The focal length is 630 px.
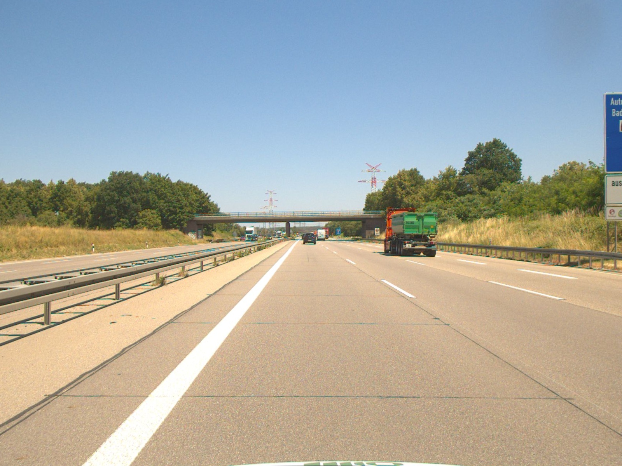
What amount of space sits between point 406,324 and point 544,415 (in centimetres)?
536

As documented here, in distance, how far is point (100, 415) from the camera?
17.4 ft

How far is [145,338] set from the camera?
9.06 metres

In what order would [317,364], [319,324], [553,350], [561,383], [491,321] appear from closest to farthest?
[561,383], [317,364], [553,350], [319,324], [491,321]

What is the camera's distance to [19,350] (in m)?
8.20

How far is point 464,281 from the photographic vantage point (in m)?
21.2

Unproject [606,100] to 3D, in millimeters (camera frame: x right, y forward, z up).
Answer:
(15616, 32866, 6665)

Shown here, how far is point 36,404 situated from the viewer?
5616 millimetres

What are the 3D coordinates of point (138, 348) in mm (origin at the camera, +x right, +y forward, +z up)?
(-2283, 8366, -1462)

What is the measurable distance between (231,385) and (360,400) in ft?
4.51

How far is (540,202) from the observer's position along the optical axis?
69.3m

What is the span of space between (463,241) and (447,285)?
154 ft

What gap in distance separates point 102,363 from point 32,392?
132 centimetres

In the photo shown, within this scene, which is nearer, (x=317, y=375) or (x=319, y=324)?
(x=317, y=375)

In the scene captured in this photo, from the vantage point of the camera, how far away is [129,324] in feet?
34.4

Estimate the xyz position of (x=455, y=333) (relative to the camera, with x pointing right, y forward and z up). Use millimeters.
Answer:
(2253, 9768, -1495)

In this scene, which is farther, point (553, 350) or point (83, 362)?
point (553, 350)

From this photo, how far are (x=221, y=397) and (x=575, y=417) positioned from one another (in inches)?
124

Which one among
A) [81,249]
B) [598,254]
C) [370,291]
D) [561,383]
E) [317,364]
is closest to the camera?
[561,383]

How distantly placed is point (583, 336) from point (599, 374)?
2.66 meters

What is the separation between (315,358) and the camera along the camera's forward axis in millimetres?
7679

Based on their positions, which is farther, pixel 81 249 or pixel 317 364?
pixel 81 249

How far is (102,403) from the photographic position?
5.66m
